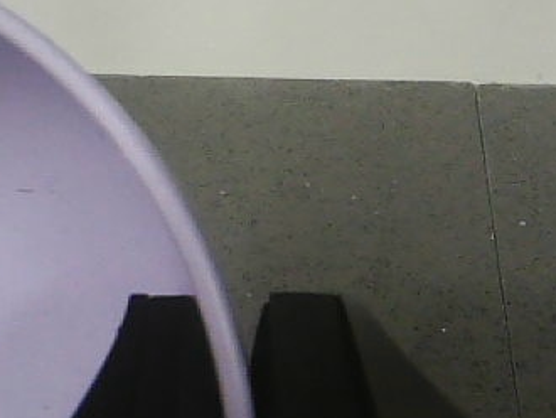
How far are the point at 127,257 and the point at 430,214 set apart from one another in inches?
16.97

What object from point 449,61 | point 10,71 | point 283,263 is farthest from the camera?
point 449,61

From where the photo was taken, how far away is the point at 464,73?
65.6 cm

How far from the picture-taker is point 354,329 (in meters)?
0.11

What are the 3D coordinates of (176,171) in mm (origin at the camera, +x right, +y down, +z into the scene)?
(-73, -27, 601)

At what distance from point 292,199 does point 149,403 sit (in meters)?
0.48

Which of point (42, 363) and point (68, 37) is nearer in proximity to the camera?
point (42, 363)

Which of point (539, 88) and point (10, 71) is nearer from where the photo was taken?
point (10, 71)

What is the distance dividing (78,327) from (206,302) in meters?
0.06

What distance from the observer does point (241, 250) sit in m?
0.54

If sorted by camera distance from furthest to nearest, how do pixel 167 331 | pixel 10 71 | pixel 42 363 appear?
1. pixel 42 363
2. pixel 10 71
3. pixel 167 331

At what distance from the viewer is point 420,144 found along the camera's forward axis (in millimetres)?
610

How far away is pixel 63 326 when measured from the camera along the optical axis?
15.7 centimetres

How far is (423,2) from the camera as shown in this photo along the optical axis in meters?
0.62

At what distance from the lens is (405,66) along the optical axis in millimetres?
659

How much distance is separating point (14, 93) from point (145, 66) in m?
0.56

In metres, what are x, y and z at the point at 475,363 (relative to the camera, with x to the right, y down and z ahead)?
(0.108, 0.083, 0.473)

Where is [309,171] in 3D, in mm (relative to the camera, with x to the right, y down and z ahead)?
(23, -27, 594)

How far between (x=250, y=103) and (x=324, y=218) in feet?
0.47

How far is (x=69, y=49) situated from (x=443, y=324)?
1.263 ft

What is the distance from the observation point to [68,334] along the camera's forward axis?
157 millimetres

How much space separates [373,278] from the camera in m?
0.52

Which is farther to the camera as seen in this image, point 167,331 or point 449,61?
point 449,61
